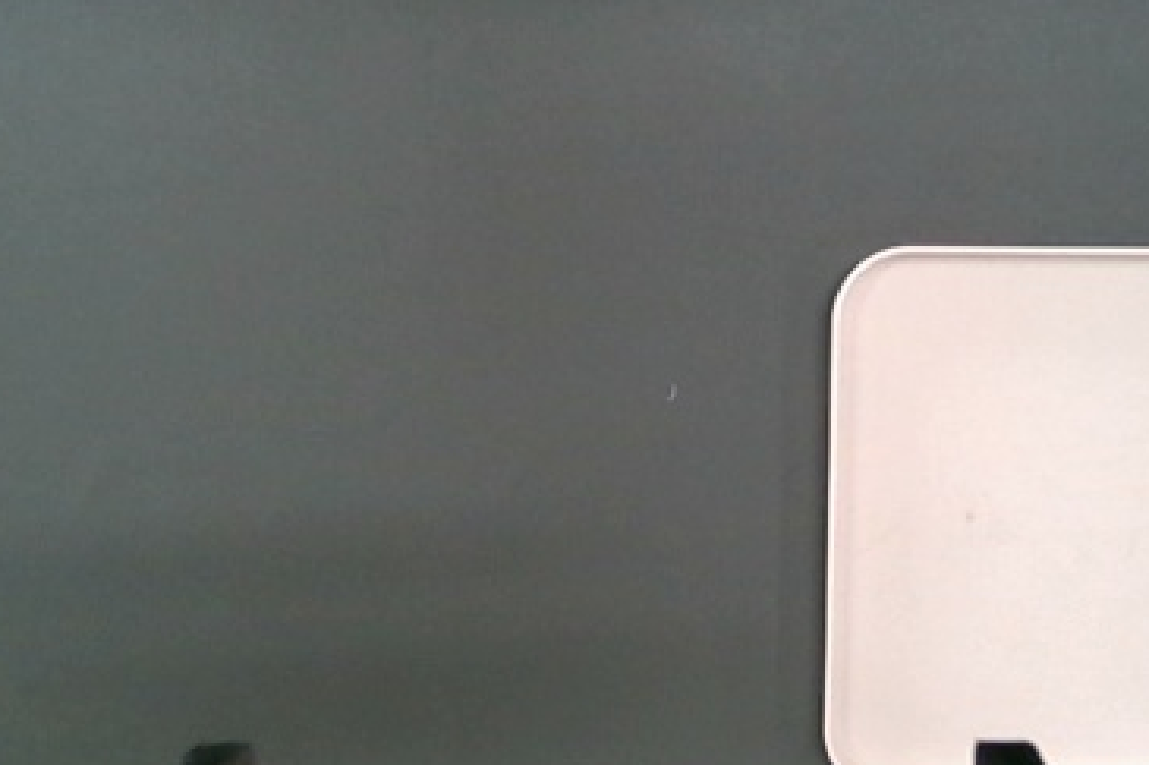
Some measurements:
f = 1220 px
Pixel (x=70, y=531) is 0.000 metres above the work surface.
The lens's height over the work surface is 0.555 metres.
